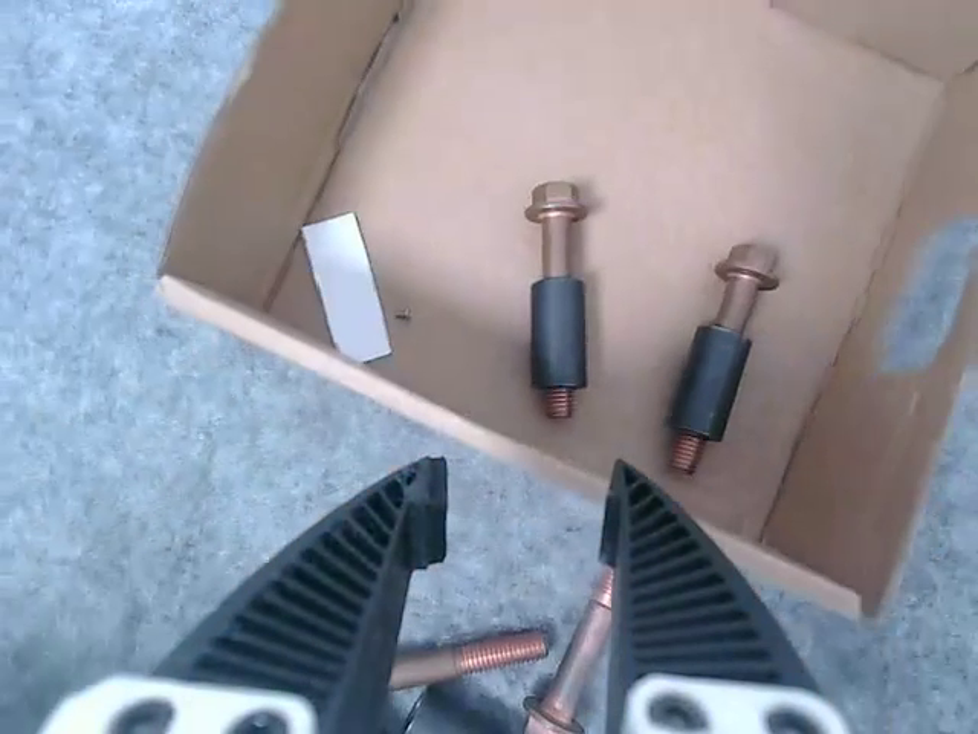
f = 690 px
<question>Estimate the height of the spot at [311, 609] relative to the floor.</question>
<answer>about 13.5 centimeters</answer>
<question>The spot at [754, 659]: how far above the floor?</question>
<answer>about 14.5 centimeters</answer>
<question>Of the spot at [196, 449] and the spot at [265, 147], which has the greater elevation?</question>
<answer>the spot at [265, 147]</answer>
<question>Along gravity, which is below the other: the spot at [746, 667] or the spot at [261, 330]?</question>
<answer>the spot at [261, 330]</answer>
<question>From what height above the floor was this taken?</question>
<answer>about 23.1 centimeters</answer>
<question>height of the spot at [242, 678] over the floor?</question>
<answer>about 14.7 centimeters</answer>
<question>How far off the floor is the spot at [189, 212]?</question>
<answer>about 6.1 centimeters</answer>
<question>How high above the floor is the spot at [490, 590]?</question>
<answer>about 0.0 centimeters</answer>
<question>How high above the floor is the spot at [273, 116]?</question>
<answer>about 4.5 centimeters</answer>
